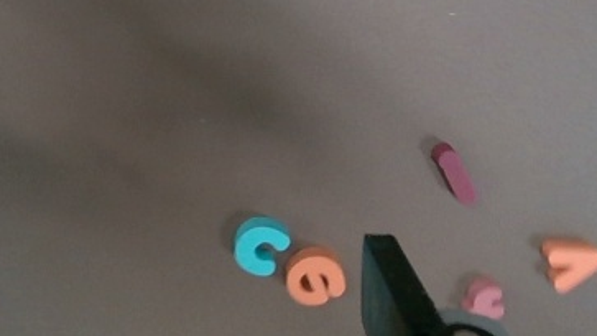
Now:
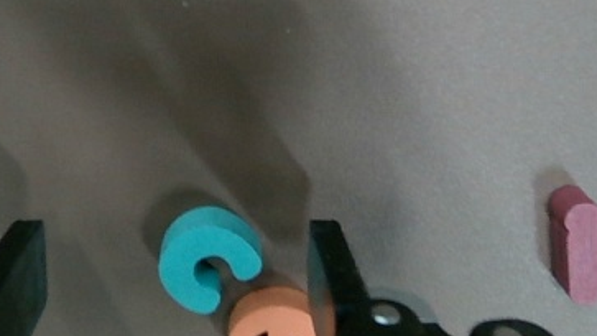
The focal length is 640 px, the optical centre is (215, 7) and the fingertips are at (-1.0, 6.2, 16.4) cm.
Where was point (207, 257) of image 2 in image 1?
[260, 244]
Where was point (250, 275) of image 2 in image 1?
[285, 246]
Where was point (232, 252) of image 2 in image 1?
[273, 238]
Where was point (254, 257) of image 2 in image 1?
[285, 237]
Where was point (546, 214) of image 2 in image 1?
[431, 160]
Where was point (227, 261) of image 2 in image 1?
[271, 243]
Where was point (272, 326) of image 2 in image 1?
[308, 270]
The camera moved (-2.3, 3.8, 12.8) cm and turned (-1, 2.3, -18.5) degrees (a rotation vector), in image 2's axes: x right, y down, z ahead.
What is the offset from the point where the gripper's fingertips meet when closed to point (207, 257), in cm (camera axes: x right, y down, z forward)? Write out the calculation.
In image 1: (260, 244)
Lens distortion: small
Corrected for the turn = (260, 244) rotated by (1, -2.3, 18.5) degrees = (159, 230)
Disparity in x = 159 − 207 = -48 px
Pixels from centre = 159 − 215 = -56 px
Depth = (focal length × move right − pixels from centre × move ahead) ÷ disparity = (640 × (-2.3) − (-56) × 12.8) ÷ (-48) = (-1472 − (-716.8)) ÷ (-48) = -755.2 ÷ (-48) = 15.7 cm
Right of the camera = (x − centre x) × depth ÷ focal length = (207 − 215) × 15.7 ÷ 640 = -0.2 cm
Down from the camera = (y − centre y) × depth ÷ focal length = (257 − 7) × 15.7 ÷ 640 = 6.1 cm
From the fingertips = (right, down, depth) − fingertips = (-0.2, 6.1, 15.7) − (-1.0, 6.2, 16.4) = (0.8, -0.1, -0.7) cm
Between the fingers? yes
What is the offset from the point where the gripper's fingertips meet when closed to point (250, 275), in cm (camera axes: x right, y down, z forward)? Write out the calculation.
In image 1: (285, 246)
Lens distortion: small
Corrected for the turn = (285, 246) rotated by (1, -2.3, 18.5) degrees = (182, 239)
Disparity in x = 182 − 250 = -68 px
Pixels from centre = 182 − 215 = -33 px
Depth = (focal length × move right − pixels from centre × move ahead) ÷ disparity = (640 × (-2.3) − (-33) × 12.8) ÷ (-68) = (-1472 − (-422.4)) ÷ (-68) = -1049.6 ÷ (-68) = 15.4 cm
Right of the camera = (x − centre x) × depth ÷ focal length = (250 − 215) × 15.4 ÷ 640 = 0.8 cm
Down from the camera = (y − centre y) × depth ÷ focal length = (275 − 7) × 15.4 ÷ 640 = 6.4 cm
From the fingertips = (right, down, depth) − fingertips = (0.8, 6.4, 15.4) − (-1.0, 6.2, 16.4) = (1.8, 0.2, -1.0) cm
Between the fingers? yes
